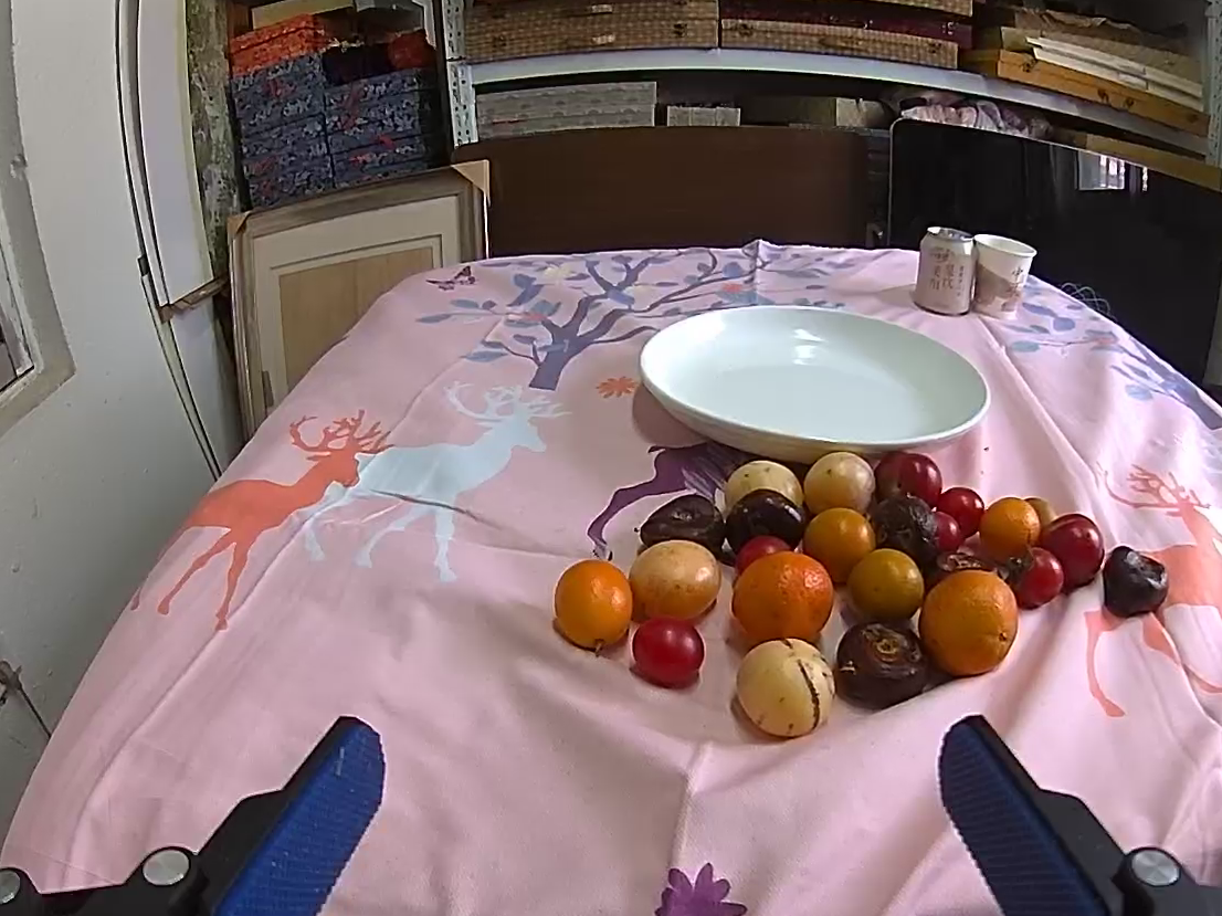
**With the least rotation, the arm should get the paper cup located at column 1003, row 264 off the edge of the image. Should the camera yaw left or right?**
left

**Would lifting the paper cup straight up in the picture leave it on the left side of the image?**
no

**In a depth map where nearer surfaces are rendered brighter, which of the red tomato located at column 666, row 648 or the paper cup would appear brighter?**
the red tomato

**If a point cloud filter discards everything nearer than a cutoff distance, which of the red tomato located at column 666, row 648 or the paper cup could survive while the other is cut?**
the paper cup

